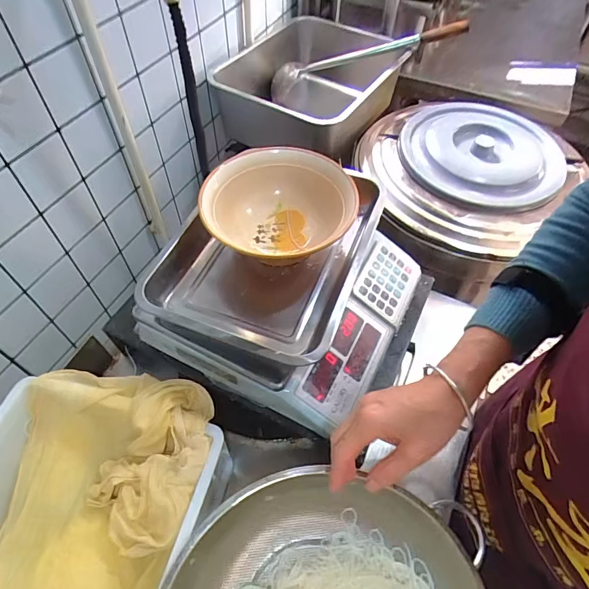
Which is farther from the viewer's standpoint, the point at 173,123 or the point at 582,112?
the point at 582,112

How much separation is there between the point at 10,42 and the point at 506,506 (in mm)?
834

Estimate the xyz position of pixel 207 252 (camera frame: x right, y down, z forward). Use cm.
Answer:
(-12.3, -6.0, 57.7)

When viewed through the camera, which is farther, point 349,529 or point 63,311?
point 63,311

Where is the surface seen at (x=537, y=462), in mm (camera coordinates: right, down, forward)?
(203, 140, 338)

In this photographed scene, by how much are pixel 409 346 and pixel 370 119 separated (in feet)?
2.373

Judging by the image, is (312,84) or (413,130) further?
(312,84)

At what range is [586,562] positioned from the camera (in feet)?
0.992

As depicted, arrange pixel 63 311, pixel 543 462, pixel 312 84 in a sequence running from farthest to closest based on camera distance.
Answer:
pixel 312 84
pixel 63 311
pixel 543 462

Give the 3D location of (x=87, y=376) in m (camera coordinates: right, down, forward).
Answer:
(-0.298, 0.119, 0.581)

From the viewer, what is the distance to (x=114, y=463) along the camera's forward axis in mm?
540

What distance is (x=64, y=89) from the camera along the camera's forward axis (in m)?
0.632

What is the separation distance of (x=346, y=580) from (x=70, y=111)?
0.773 m

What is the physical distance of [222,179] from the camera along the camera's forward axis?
0.547m

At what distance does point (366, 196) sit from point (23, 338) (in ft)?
2.179

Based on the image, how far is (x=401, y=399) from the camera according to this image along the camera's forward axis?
14.47 inches

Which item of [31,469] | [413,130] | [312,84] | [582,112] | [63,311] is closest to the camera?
[31,469]

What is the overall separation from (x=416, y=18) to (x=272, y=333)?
105.9 centimetres

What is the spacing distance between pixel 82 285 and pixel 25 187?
24.1 cm

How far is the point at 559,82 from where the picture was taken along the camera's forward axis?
1113mm

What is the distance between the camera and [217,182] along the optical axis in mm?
540

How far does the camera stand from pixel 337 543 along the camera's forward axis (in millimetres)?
501

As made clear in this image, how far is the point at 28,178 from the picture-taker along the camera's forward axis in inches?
24.97
